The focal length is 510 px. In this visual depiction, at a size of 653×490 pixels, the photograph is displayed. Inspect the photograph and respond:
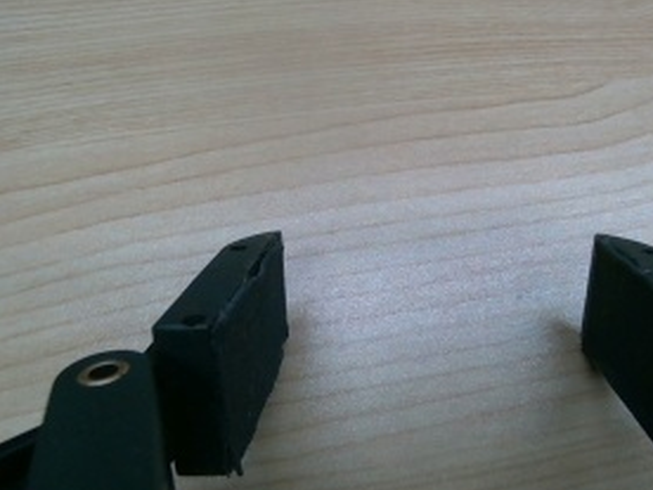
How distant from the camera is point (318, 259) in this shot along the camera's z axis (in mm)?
116

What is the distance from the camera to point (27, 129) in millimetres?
144

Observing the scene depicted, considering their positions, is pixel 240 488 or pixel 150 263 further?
pixel 150 263

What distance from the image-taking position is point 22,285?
12.0 centimetres

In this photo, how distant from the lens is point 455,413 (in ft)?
0.317

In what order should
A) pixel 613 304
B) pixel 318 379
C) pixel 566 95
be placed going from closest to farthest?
pixel 613 304
pixel 318 379
pixel 566 95

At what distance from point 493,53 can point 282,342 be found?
0.103 m

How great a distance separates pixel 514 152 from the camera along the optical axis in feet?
0.411

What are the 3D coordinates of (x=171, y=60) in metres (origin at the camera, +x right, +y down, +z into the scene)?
(-0.044, -0.053, 0.153)

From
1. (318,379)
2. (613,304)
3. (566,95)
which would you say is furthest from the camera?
(566,95)

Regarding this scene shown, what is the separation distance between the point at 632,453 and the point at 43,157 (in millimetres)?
150

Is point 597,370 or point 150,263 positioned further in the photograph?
point 150,263

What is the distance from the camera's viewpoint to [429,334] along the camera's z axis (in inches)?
4.12

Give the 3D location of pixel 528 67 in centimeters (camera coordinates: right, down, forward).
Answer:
(5.8, -5.1, 13.9)

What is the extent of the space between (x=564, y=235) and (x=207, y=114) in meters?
0.096

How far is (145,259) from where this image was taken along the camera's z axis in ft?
0.395

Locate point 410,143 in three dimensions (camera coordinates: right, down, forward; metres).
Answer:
(0.022, -0.026, 0.130)

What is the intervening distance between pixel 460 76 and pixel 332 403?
0.310 ft

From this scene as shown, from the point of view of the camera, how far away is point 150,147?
13.7 centimetres

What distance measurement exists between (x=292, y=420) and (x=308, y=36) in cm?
11.0

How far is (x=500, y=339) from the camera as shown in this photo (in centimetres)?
10.3

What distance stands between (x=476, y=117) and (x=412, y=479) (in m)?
0.090

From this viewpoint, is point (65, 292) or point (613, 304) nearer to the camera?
point (613, 304)
